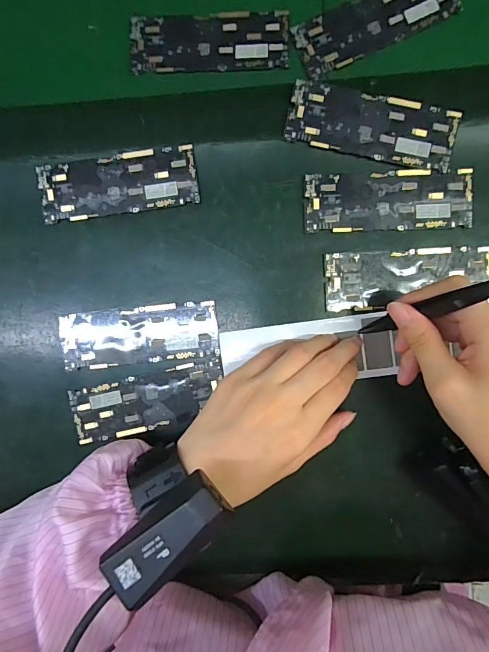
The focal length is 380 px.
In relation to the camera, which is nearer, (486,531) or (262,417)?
(262,417)

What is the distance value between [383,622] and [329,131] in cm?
32.4

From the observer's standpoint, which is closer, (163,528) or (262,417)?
(163,528)

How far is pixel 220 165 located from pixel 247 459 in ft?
0.71

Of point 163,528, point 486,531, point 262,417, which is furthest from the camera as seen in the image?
point 486,531

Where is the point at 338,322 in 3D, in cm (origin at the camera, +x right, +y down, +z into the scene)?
(7.4, -0.3, 29.9)

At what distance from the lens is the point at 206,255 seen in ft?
0.98

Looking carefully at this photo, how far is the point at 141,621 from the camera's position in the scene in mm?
249

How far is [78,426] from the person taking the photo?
1.004 feet

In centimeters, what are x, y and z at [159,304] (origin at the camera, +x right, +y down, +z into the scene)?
(-6.7, -1.7, 30.2)

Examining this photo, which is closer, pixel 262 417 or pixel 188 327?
pixel 262 417

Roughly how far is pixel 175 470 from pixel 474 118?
12.87 inches

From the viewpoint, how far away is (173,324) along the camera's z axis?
300 millimetres

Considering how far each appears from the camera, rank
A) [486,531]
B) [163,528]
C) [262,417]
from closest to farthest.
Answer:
[163,528]
[262,417]
[486,531]

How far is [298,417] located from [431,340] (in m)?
0.09

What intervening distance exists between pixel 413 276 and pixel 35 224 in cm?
29.8

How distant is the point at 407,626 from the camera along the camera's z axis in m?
0.22

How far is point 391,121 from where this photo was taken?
28.3cm

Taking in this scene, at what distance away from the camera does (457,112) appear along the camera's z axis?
27.9 cm

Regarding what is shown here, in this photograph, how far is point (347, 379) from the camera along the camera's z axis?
263 mm

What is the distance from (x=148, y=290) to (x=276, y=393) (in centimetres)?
13.5

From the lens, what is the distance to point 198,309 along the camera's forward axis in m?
0.30

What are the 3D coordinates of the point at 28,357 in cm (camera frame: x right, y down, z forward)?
(-17.5, 2.5, 31.0)
